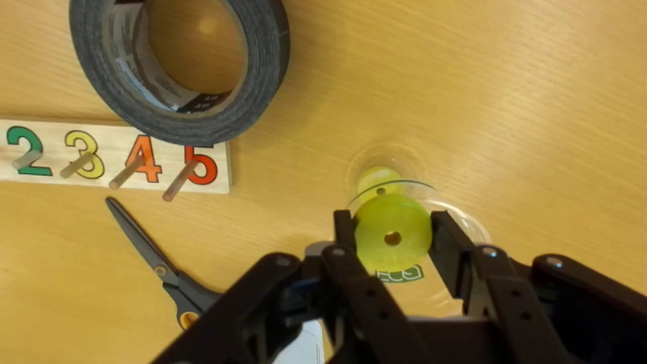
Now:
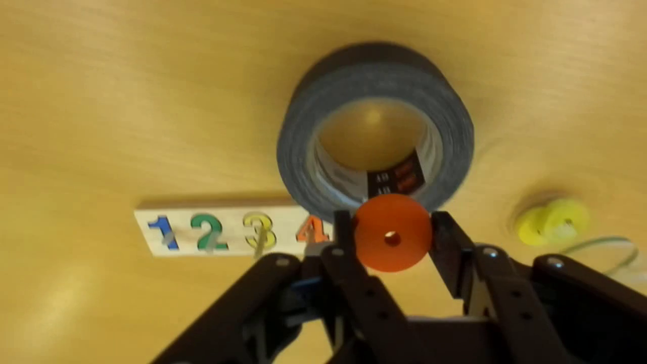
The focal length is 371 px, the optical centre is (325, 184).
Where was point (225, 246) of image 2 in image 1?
[48, 172]
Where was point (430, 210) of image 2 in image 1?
[238, 127]
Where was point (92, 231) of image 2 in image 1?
out of view
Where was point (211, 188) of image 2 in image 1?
[31, 97]
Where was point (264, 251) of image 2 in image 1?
[92, 180]
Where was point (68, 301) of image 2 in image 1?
out of view
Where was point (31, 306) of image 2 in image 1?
out of view
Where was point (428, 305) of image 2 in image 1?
hidden
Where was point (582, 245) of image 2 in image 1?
hidden
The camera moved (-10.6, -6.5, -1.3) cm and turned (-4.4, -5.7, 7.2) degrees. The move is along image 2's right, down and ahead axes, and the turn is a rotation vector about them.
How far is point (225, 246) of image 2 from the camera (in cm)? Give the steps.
In image 1: (48, 172)
Lens distortion: small
Corrected for the turn = (48, 172) rotated by (4.4, 5.7, -7.2) degrees = (100, 176)
Parallax in x = 100 − 225 = -125 px
Pixels from centre = 100 − 325 = -225 px
Depth = (focal length × move right − pixels from centre × move ahead) ÷ parallax = (371 × (-10.6) − (-225) × (-1.3)) ÷ (-125) = (-3932.6 − 292.5) ÷ (-125) = -4225.1 ÷ (-125) = 33.8 cm
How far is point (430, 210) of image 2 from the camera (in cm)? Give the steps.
In image 1: (238, 127)
Lens distortion: small
Corrected for the turn = (238, 127) rotated by (4.4, 5.7, -7.2) degrees = (267, 108)
Parallax in x = 267 − 430 = -163 px
Pixels from centre = 267 − 325 = -58 px
Depth = (focal length × move right − pixels from centre × move ahead) ÷ parallax = (371 × (-10.6) − (-58) × (-1.3)) ÷ (-163) = (-3932.6 − 75.4) ÷ (-163) = -4008 ÷ (-163) = 24.6 cm
